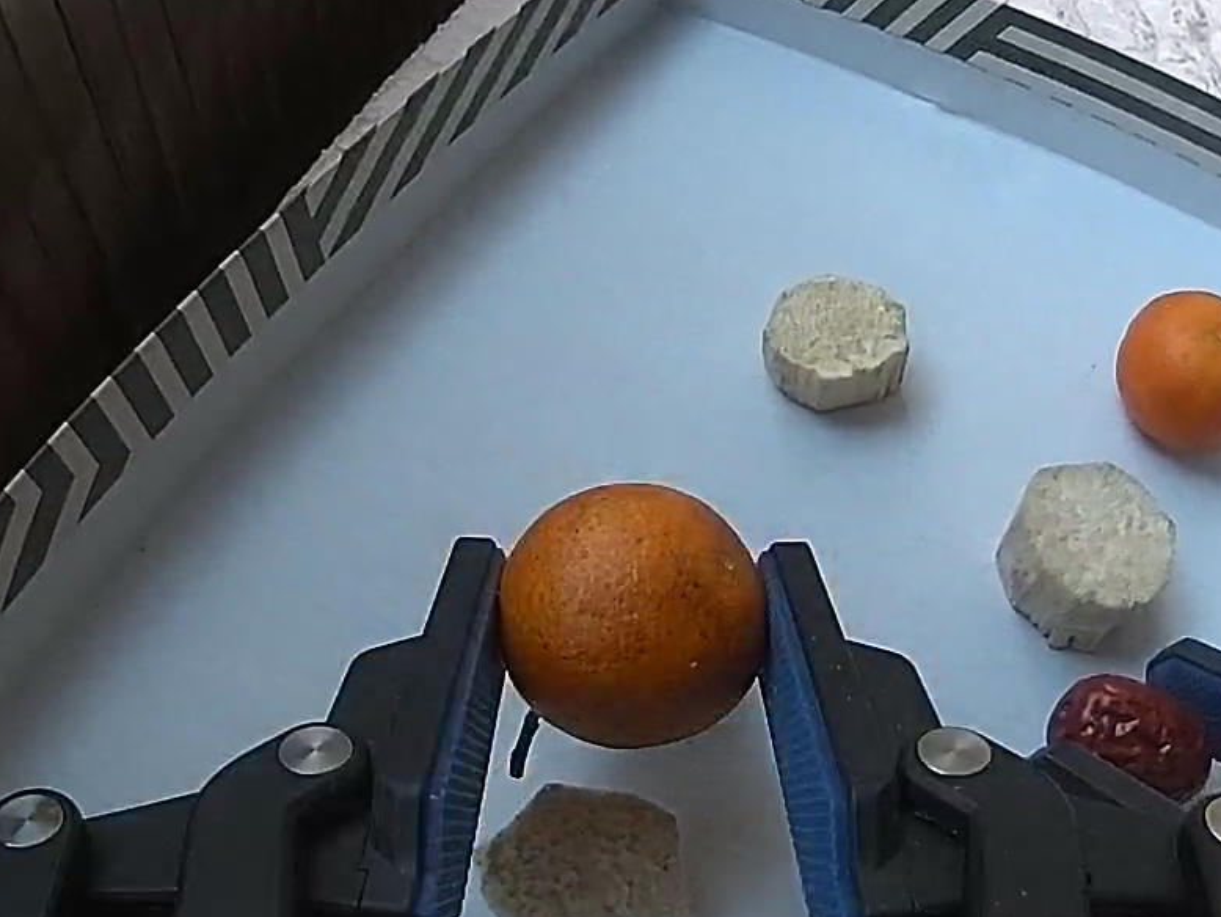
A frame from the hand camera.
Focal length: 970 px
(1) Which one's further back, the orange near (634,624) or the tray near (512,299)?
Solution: the tray
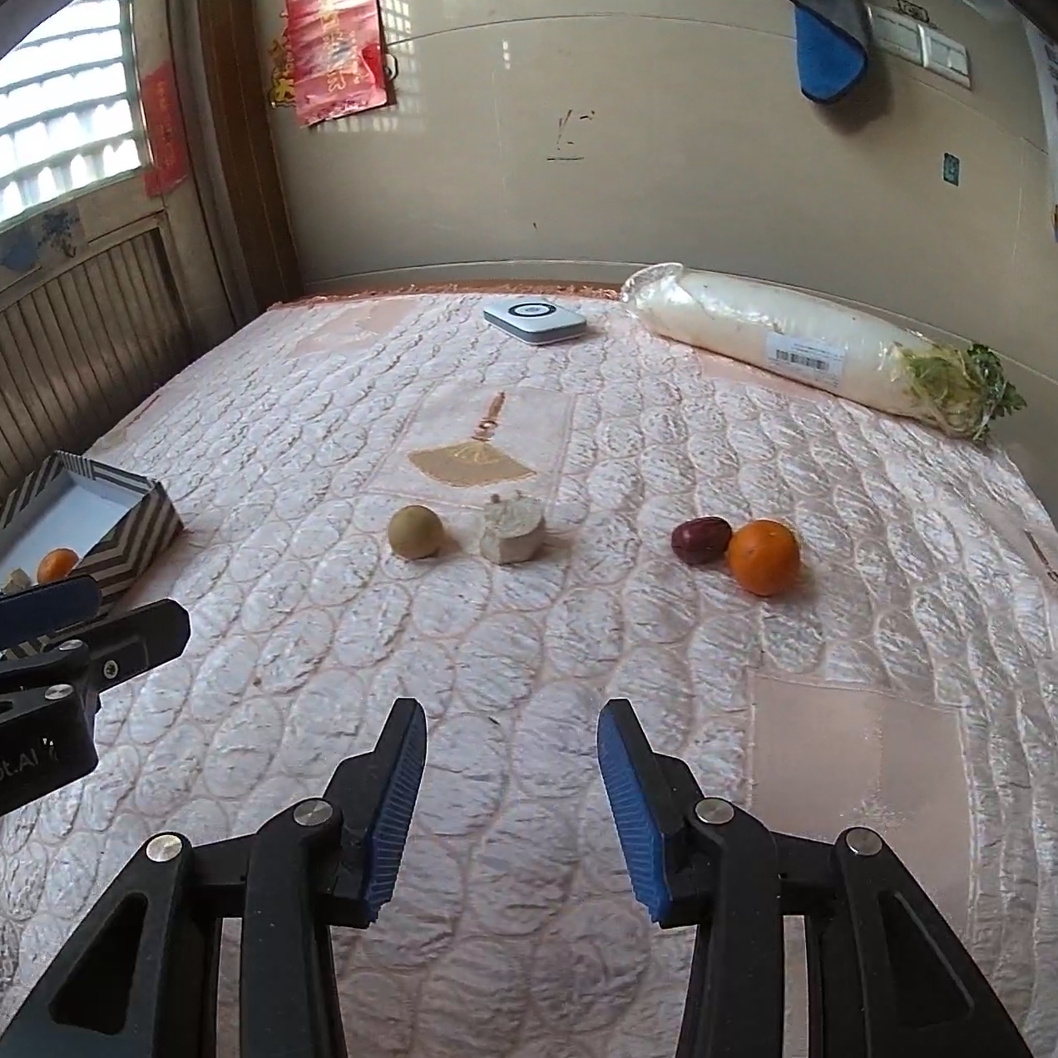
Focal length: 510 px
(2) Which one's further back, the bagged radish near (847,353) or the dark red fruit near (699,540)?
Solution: the bagged radish
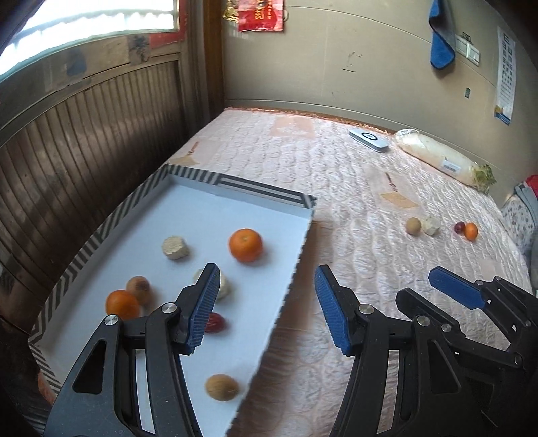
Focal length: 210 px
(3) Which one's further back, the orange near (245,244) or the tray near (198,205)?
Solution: the tray
